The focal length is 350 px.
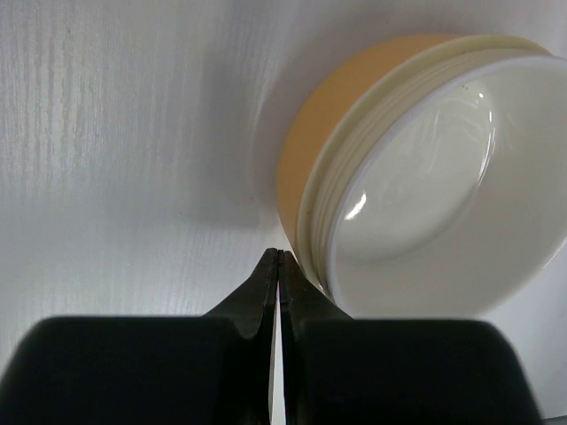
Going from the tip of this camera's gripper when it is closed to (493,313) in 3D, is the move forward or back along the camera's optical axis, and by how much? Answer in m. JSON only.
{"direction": "forward", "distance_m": 0.107}

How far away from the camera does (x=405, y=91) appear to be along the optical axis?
9.4cm

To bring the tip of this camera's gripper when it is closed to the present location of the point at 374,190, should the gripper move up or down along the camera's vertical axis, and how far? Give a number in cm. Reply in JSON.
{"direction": "up", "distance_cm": 3.0}

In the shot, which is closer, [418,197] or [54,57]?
[54,57]

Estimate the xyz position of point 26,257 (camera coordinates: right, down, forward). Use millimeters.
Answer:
(-103, 16, 135)

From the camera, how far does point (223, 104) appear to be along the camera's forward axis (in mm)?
129

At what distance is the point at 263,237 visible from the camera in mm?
164

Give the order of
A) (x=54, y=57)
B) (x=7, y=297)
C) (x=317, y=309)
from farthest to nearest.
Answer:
(x=7, y=297), (x=54, y=57), (x=317, y=309)

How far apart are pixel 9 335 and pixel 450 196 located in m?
0.21

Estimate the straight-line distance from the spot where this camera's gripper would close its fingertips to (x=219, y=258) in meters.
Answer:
0.03

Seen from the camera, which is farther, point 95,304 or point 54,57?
point 95,304

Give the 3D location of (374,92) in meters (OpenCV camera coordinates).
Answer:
(0.025, -0.034, 0.096)

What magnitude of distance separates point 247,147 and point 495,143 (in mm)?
109

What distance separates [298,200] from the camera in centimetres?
11.3

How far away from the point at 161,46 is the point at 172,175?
4.7 centimetres

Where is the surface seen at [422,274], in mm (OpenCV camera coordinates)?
(65, 28, 163)

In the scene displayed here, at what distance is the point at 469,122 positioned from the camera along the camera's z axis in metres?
0.14

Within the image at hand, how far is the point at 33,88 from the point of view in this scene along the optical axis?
10.9 centimetres

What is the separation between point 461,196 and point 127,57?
15.2 centimetres

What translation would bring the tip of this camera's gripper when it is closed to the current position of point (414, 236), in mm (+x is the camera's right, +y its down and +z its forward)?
(64, -9, 18)

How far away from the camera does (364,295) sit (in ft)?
0.48

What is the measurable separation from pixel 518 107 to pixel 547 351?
29.7 centimetres

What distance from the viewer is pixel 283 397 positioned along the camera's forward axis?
6.3 centimetres

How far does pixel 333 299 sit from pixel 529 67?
0.09 meters

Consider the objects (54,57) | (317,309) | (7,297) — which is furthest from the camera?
(7,297)

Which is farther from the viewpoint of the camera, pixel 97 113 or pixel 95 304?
pixel 95 304

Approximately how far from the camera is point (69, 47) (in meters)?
0.11
